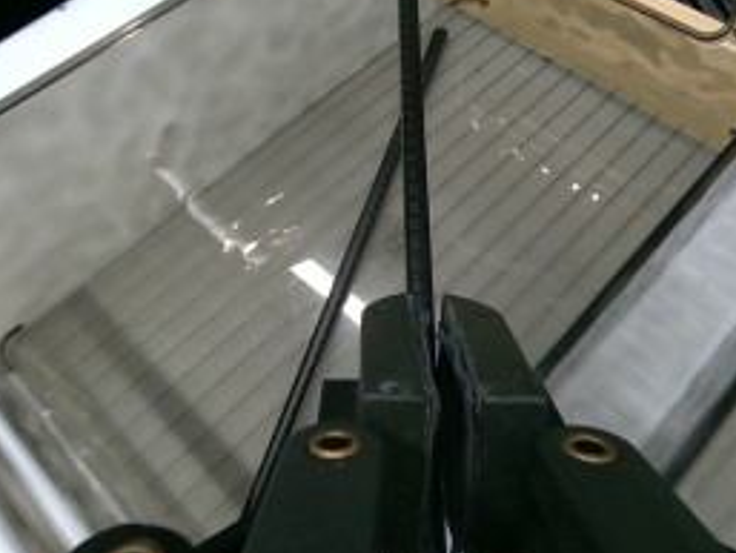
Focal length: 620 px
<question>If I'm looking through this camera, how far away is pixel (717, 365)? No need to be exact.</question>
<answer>20cm</answer>
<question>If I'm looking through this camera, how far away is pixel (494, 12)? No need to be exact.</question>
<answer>28cm</answer>
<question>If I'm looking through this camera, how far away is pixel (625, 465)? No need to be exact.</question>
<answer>6cm</answer>
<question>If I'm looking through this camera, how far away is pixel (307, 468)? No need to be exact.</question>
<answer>6cm</answer>
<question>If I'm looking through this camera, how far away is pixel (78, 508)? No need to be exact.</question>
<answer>19cm</answer>
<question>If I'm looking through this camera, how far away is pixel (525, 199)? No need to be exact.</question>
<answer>23cm</answer>
